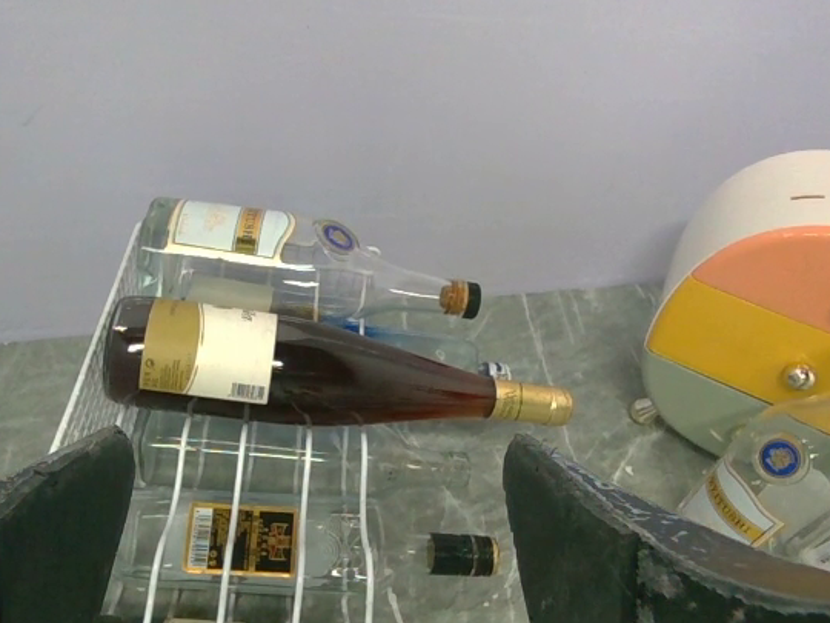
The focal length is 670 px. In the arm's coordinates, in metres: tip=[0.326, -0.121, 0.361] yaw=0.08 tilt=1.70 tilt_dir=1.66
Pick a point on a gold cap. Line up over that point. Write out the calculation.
Gold cap: at (534, 403)
Where the gripper would land: below the picture
Gap right in the picture ≈ 0.167 m
Gap up in the picture ≈ 0.230 m
Picture right, in the arm's axes = (cos(yaw), sin(yaw)) = (cos(0.08), sin(0.08)) = (0.997, 0.080)
Picture up, in the arm's axes = (-sin(yaw), cos(yaw)) = (-0.080, 0.997)
Move = gap right · picture right + gap up · picture up = 0.167 · (0.997, 0.080) + 0.230 · (-0.080, 0.997) = (0.148, 0.243) m
Goal = tip + move = (0.326, -0.121) + (0.148, 0.243) = (0.474, 0.122) m
Length of the move = √(0.148² + 0.243²) = 0.285 m
Lined up to begin with (within 0.02 m)? 0.285 ≥ 0.02, so no
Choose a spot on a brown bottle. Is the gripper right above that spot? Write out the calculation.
Brown bottle: at (208, 360)
Where the gripper would land: below the picture
Gap right in the picture ≈ -0.059 m
Gap up in the picture ≈ 0.208 m
Picture right, in the arm's axes = (cos(yaw), sin(yaw)) = (cos(0.08), sin(0.08)) = (0.997, 0.080)
Picture up, in the arm's axes = (-sin(yaw), cos(yaw)) = (-0.080, 0.997)
Move = gap right · picture right + gap up · picture up = -0.059 · (0.997, 0.080) + 0.208 · (-0.080, 0.997) = (-0.075, 0.203) m
Goal = tip + move = (0.326, -0.121) + (-0.075, 0.203) = (0.251, 0.082) m
Length of the move = √((-0.075)² + 0.203²) = 0.216 m
Lined up (within 0.02 m)? 0.216 ≥ 0.02, so no
